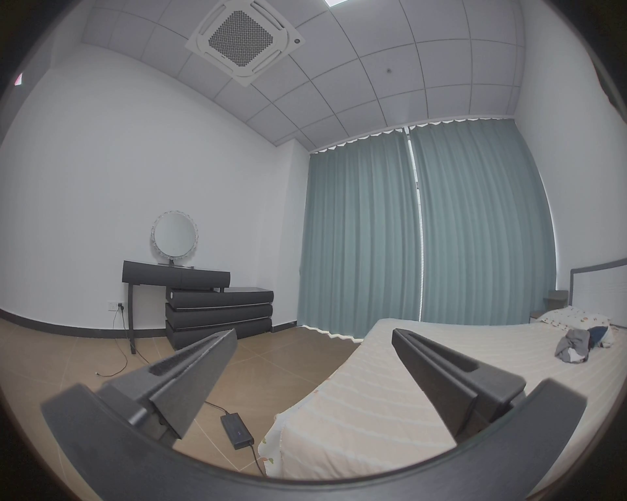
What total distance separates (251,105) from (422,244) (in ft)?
9.042

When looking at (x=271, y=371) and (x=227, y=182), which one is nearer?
(x=271, y=371)

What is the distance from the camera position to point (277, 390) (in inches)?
35.97

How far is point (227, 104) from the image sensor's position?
5.494 ft

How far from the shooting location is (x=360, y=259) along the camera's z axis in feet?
6.763

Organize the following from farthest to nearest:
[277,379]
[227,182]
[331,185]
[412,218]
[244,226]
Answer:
[331,185]
[244,226]
[227,182]
[412,218]
[277,379]

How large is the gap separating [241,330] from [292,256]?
1.187 meters

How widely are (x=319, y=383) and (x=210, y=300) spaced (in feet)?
4.018

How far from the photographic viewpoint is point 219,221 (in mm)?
1877

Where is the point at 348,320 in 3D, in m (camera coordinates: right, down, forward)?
(0.449, 0.875, 2.027)

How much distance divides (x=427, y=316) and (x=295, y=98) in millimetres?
2983

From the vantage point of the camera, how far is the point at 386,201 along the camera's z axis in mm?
1975

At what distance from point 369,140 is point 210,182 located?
89.81 inches

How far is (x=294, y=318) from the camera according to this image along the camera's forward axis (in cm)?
239.5

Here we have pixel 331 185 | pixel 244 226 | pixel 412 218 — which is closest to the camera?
pixel 412 218

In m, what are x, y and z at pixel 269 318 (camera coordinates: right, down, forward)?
(-0.557, 0.873, 2.055)

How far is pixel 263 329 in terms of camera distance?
75.85 inches

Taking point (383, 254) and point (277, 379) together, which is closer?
point (277, 379)

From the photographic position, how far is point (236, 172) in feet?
6.706

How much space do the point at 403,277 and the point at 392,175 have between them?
50.76 inches

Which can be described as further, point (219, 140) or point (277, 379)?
point (219, 140)

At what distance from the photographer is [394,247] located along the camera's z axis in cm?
185.1

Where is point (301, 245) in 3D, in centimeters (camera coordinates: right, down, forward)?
(-17.8, -8.7, 256.1)
